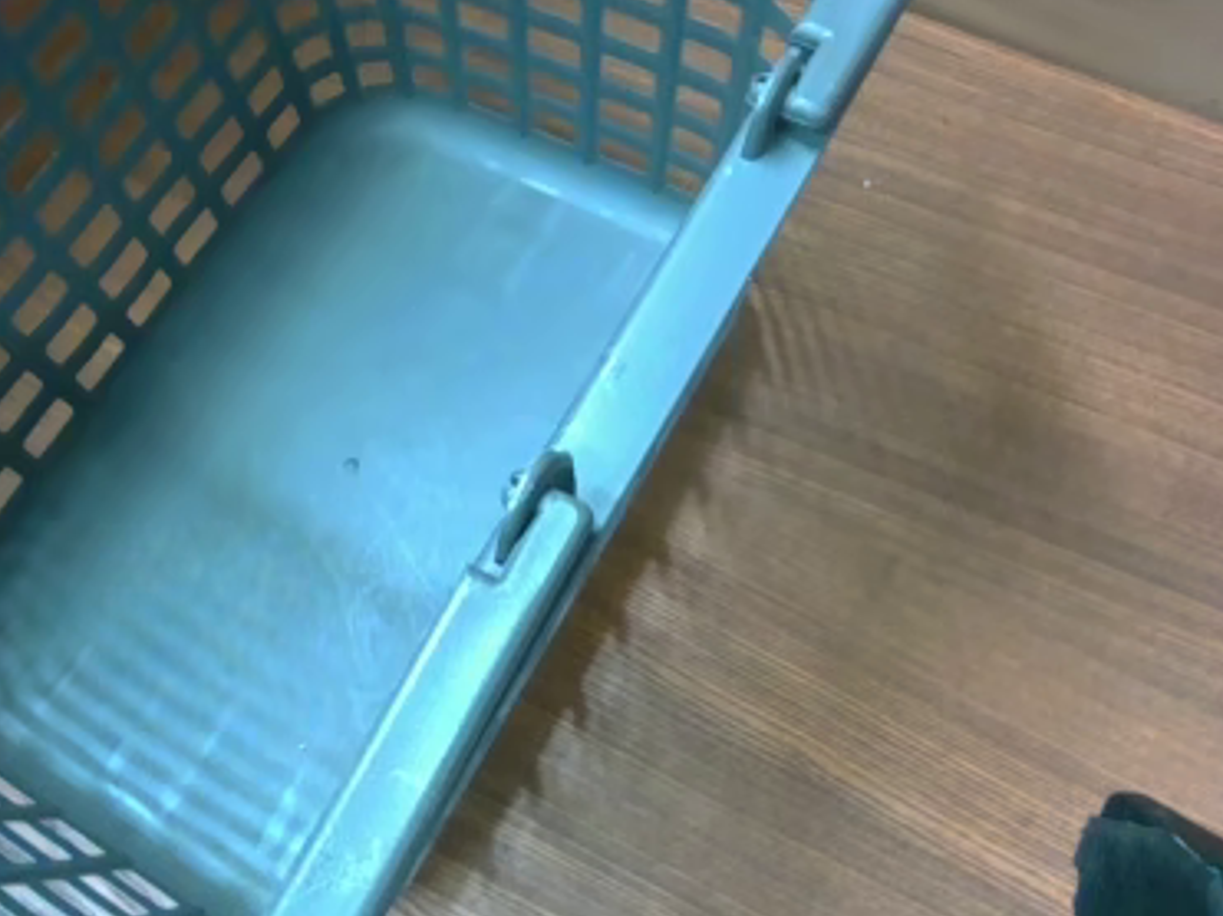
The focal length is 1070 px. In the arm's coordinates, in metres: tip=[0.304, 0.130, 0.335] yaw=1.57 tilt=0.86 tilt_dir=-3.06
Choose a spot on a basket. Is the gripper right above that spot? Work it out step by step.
Basket: at (555, 515)
Spot straight below the gripper: (607, 914)
Offset right in the image ≈ 0.000 m
Offset up in the image ≈ 0.057 m
Image right, in the arm's axes = (cos(yaw), sin(yaw)) = (cos(1.57), sin(1.57)) = (0.001, 1.000)
Image up, in the arm's axes = (-sin(yaw), cos(yaw)) = (-1.000, 0.001)
Move = offset right × image right + offset up × image up = 0.000 × (0.001, 1.000) + 0.057 × (-1.000, 0.001) = (-0.057, 0.000) m
Goal = tip + move = (0.304, 0.130) + (-0.057, 0.000) = (0.247, 0.130) m
Distance to move = √((-0.057)² + 0.000²) = 0.057 m
Lined up (within 0.02 m)? 0.057 ≥ 0.02, so no
